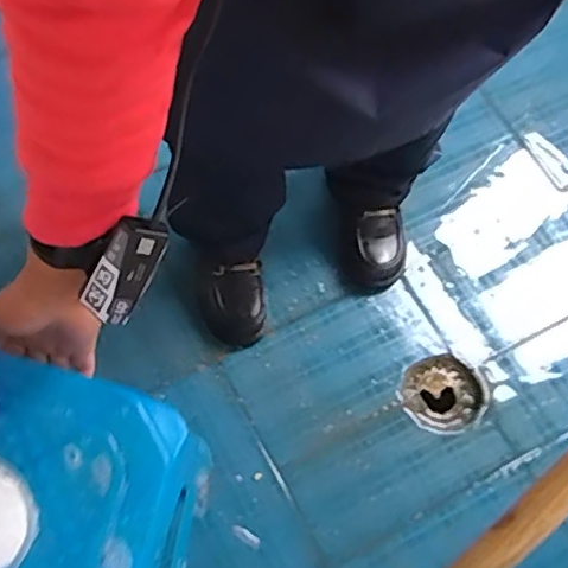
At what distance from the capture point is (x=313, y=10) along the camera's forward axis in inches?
21.45

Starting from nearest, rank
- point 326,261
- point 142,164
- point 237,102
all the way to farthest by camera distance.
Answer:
point 142,164, point 237,102, point 326,261

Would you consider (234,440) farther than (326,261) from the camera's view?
No

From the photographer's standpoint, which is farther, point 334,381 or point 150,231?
point 334,381

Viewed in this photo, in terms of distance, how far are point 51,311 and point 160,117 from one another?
162 millimetres

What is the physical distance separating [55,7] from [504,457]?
850mm

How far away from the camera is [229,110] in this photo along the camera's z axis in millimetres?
647

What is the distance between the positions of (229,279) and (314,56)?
0.404 m

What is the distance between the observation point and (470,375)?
1007 mm

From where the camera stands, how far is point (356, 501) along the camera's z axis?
2.967 feet

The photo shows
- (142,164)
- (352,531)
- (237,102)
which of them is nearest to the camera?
(142,164)

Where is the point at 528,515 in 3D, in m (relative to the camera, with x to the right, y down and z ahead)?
(0.157, 0.152, 0.477)

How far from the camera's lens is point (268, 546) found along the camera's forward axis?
2.821 ft

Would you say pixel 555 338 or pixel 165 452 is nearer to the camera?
pixel 165 452

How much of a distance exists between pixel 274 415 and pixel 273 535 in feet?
0.502

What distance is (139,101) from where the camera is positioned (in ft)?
1.194

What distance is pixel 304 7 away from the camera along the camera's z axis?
1.784 feet

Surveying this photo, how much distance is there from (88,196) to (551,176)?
94.7 cm

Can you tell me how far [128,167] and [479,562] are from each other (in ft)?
1.162

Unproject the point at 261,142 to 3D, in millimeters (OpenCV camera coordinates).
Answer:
(-25, -144, 692)

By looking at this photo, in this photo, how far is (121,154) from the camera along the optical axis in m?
0.380

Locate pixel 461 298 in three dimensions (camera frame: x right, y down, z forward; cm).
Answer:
(26.2, 2.1, 107.9)

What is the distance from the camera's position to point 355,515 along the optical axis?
0.899 m
